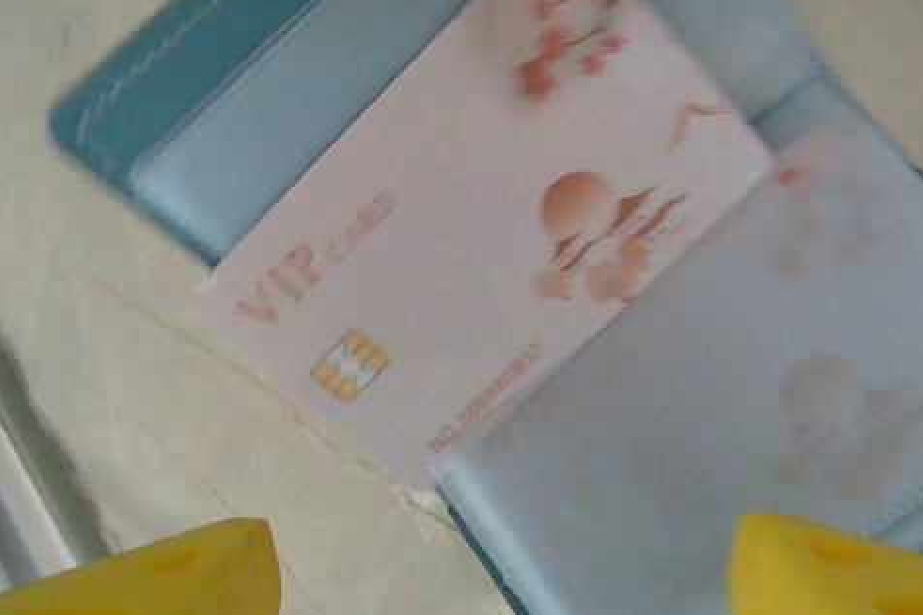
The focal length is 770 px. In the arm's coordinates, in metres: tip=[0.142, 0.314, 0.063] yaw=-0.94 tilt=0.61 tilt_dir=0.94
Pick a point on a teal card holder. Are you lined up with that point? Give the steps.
Teal card holder: pixel (888, 442)
Going straight down, the gripper lands at: (548, 499)
Gap right in the picture ≈ 0.055 m
Gap up in the picture ≈ 0.009 m
Picture right, in the arm's axes = (cos(yaw), sin(yaw)) = (cos(-0.94), sin(-0.94)) = (0.590, -0.808)
Picture up, in the arm's axes = (-sin(yaw), cos(yaw)) = (0.808, 0.590)
Move = gap right * picture right + gap up * picture up = 0.055 * (0.590, -0.808) + 0.009 * (0.808, 0.590) = (0.040, -0.039) m
Target = tip + move = (0.142, 0.314) + (0.040, -0.039) = (0.182, 0.275) m
Distance to move = sqrt(0.040^2 + (-0.039)^2) = 0.056 m
Lined up (within 0.02 m)? 0.056 >= 0.02, so no
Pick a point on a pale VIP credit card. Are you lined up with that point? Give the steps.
Pale VIP credit card: pixel (459, 256)
Going straight down, the gripper lands at: (548, 499)
Gap right in the picture ≈ -0.011 m
Gap up in the picture ≈ 0.040 m
Picture right, in the arm's axes = (cos(yaw), sin(yaw)) = (cos(-0.94), sin(-0.94)) = (0.590, -0.808)
Picture up, in the arm's axes = (-sin(yaw), cos(yaw)) = (0.808, 0.590)
Move = gap right * picture right + gap up * picture up = -0.011 * (0.590, -0.808) + 0.040 * (0.808, 0.590) = (0.026, 0.032) m
Target = tip + move = (0.142, 0.314) + (0.026, 0.032) = (0.168, 0.346) m
Distance to move = sqrt(0.026^2 + 0.032^2) = 0.041 m
Lined up (within 0.02 m)? 0.041 >= 0.02, so no
